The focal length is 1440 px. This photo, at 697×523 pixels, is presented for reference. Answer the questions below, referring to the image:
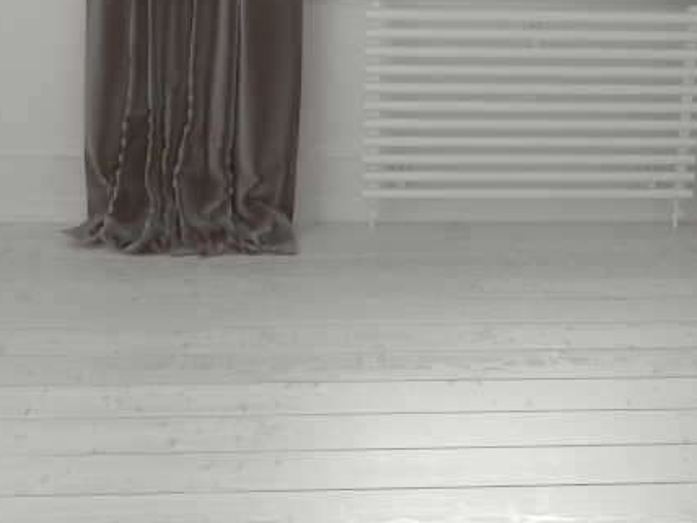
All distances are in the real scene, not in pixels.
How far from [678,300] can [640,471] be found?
852mm

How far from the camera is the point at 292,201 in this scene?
374 centimetres

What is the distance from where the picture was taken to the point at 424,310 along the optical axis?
332 cm

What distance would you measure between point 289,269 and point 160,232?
349 millimetres

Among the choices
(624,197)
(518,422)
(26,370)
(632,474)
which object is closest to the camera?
(632,474)

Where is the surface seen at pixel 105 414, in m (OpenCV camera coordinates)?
(-0.46, 0.29, 2.83)

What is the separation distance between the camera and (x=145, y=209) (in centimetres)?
372

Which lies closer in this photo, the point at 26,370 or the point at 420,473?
the point at 420,473

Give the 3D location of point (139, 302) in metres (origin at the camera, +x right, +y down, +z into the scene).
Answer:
(-0.48, 0.09, 3.35)

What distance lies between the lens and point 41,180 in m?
3.83

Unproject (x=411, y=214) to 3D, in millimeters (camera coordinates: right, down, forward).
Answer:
(170, -128, 3890)

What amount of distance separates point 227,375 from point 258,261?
2.13 ft

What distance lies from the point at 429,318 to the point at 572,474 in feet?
2.43

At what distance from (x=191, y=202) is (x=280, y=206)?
0.23 metres

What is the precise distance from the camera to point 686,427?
279 centimetres

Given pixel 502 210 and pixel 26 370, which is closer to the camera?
pixel 26 370

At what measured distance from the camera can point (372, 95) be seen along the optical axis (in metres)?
3.70

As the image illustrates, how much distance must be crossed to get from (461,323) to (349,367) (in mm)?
344

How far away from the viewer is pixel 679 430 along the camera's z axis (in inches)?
109

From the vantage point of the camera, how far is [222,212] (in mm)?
3691

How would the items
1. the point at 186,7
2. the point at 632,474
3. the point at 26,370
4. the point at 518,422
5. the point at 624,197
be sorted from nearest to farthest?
the point at 632,474, the point at 518,422, the point at 26,370, the point at 186,7, the point at 624,197

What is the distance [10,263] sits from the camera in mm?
3573

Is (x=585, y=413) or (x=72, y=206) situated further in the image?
(x=72, y=206)
